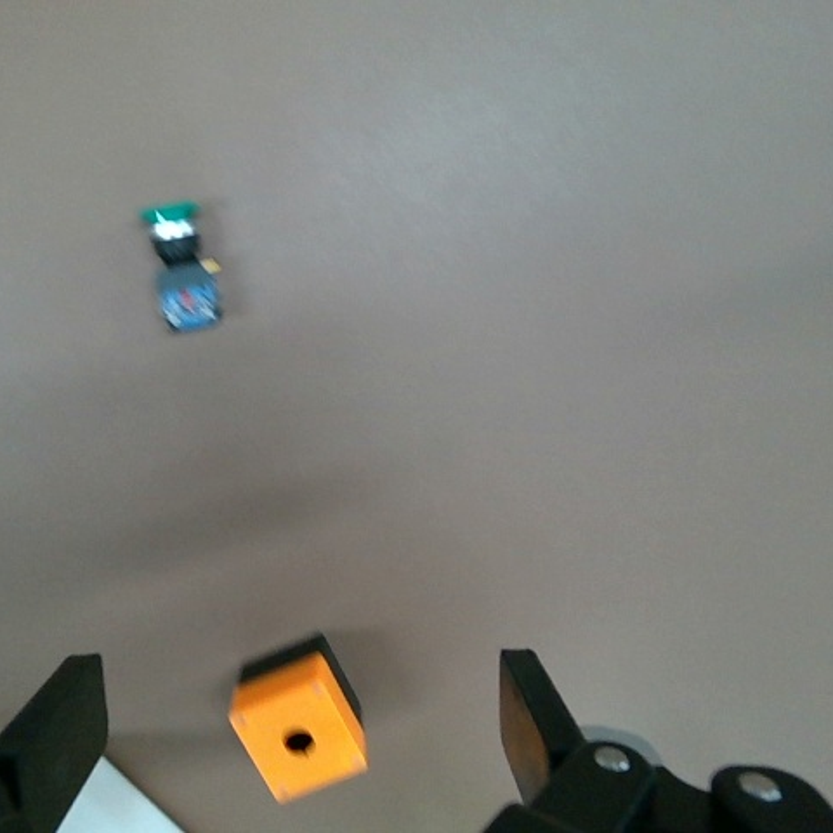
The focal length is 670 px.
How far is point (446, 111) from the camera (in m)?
0.429
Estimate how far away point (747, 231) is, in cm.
45.2
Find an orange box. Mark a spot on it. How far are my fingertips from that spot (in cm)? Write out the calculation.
Where the fingertips would meet: at (303, 663), depth ≈ 16.4 cm
Orange box: at (297, 717), depth ≈ 46.4 cm
Ahead = object depth - fingertip depth = 46.4 - 16.4 = 30.0 cm
Right of the fingertips ≈ -2.4 cm
Down from the fingertips ≈ 14.7 cm
Straight-line distance = sqrt(ahead^2 + right^2 + down^2) = sqrt(30.0^2 + (-2.4)^2 + 14.7^2) = 33.5 cm
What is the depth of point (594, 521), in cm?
50.1
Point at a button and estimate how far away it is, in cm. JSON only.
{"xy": [188, 280], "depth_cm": 42.8}
